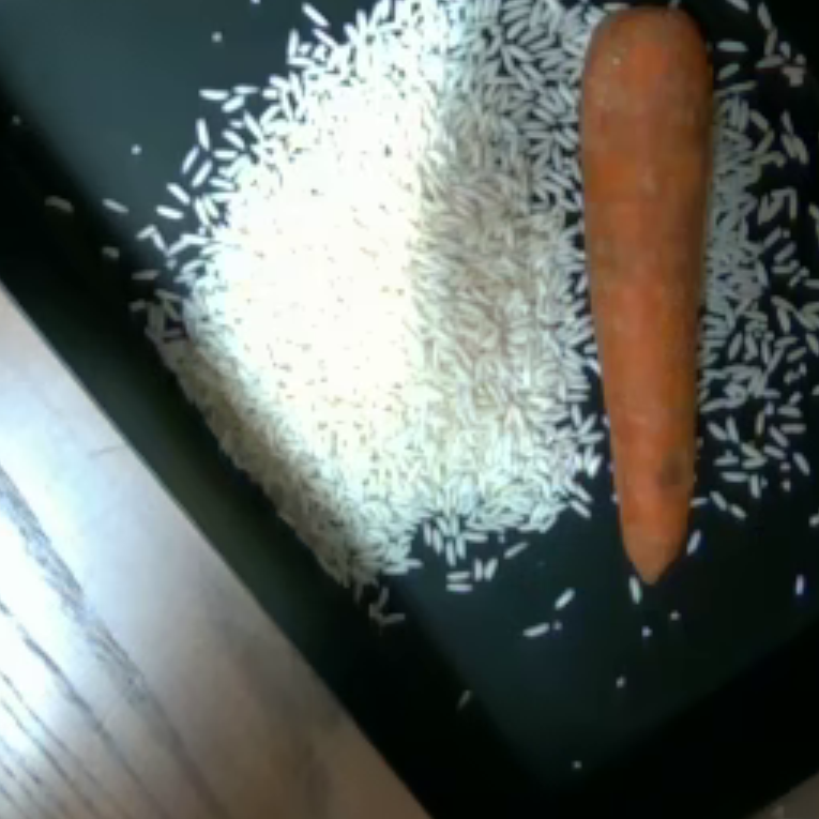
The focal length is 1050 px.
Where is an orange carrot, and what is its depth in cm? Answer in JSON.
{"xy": [650, 65], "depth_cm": 21.6}
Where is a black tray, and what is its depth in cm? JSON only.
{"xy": [621, 737], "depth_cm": 28.4}
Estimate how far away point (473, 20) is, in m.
0.24
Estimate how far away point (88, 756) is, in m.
0.28
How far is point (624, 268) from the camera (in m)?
0.23
